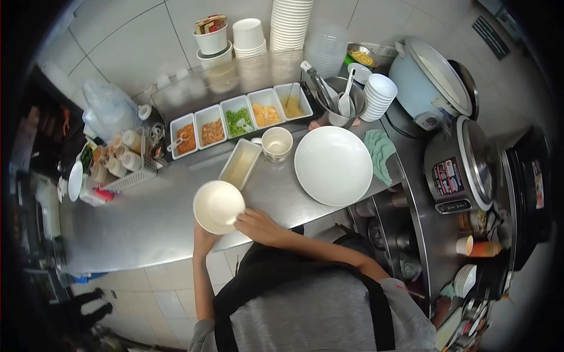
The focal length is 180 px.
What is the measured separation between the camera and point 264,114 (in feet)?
1.823

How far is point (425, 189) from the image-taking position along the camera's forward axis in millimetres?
581

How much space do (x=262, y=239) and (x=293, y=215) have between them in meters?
0.179

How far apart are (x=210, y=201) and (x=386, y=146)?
0.615 m

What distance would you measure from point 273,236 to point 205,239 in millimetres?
183

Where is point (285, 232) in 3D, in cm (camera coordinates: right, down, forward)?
(-0.5, 11.7, 38.5)

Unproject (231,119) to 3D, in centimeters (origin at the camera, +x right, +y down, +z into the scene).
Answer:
(-18.7, -19.8, 55.1)

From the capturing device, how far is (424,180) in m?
0.593

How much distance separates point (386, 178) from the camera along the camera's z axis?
0.574 meters

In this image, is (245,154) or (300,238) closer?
(300,238)

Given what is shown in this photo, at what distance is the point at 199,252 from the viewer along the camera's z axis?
15.51 inches

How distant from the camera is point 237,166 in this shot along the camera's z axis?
548mm

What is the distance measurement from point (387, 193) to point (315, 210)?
0.652m

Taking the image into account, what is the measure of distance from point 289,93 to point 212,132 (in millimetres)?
280

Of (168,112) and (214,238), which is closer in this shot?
(214,238)

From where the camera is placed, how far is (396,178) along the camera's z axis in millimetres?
592

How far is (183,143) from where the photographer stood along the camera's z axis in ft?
1.626

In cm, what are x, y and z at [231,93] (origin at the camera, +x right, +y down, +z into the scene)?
(-20.8, -31.6, 58.7)

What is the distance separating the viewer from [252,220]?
15.90 inches

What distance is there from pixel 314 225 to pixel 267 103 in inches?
40.64
